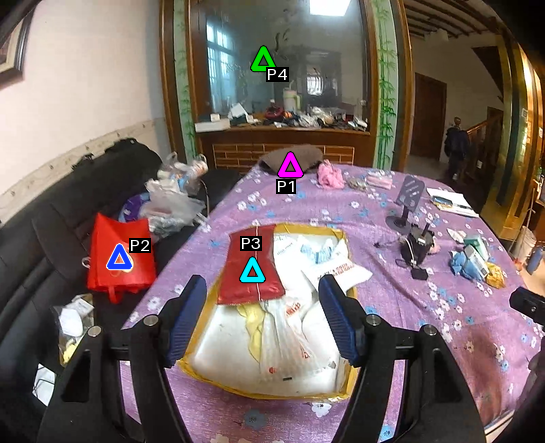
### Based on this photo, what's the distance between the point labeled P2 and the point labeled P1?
Close to 67.9 cm.

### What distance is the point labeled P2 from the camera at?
62.5 cm or so.

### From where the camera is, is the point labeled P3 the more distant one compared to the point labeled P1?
no

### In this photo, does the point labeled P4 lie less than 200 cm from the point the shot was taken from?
yes

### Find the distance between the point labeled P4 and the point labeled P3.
I get 152.7 cm.

